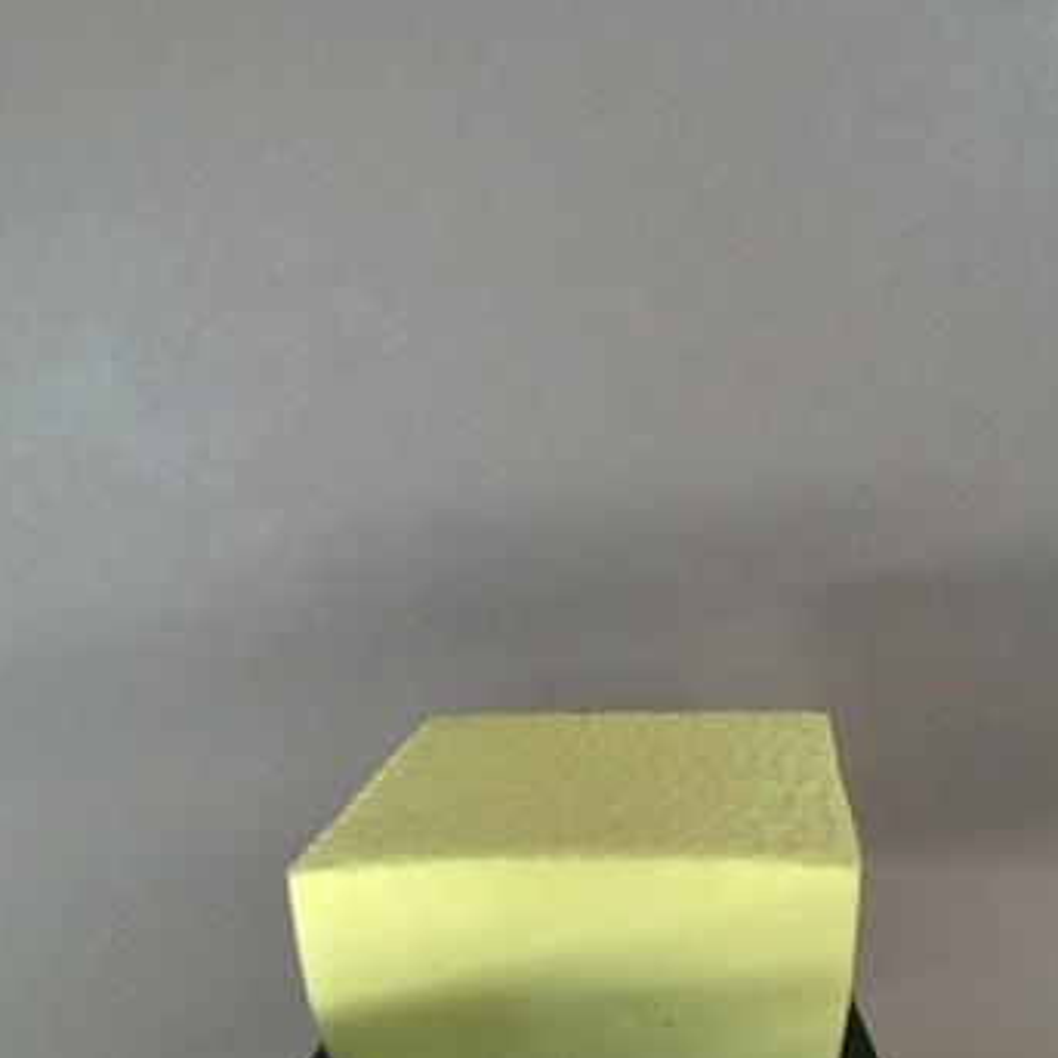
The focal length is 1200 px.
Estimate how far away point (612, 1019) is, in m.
0.119
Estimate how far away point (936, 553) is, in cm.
25.4
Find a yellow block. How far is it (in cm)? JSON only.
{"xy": [578, 923], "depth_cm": 11.7}
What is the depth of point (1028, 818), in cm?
26.4
